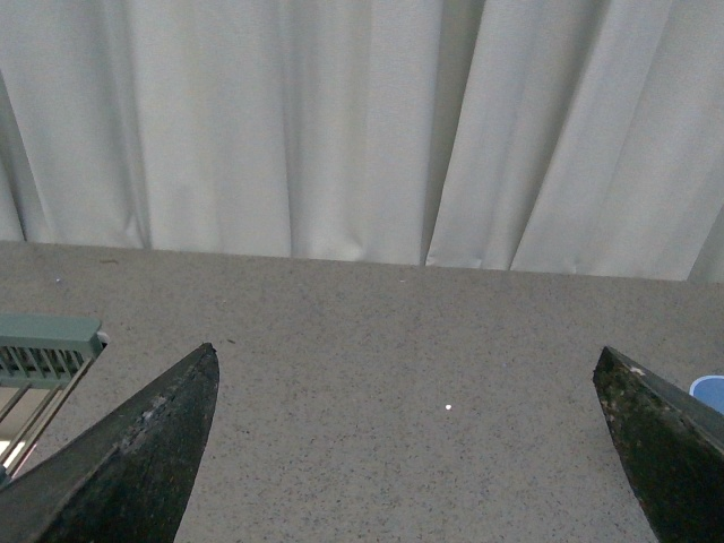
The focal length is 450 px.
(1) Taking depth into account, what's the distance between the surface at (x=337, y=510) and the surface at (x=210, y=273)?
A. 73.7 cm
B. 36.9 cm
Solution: B.
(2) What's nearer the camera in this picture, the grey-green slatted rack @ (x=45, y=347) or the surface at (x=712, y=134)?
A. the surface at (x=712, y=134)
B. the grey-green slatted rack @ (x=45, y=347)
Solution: B.
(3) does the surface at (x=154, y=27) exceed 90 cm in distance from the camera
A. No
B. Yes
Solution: A.
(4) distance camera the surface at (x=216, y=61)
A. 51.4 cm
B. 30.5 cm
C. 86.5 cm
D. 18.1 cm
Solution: A.
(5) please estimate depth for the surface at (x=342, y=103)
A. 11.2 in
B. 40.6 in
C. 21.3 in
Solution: C.
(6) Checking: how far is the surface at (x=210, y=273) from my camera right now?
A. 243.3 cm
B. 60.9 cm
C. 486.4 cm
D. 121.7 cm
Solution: B.
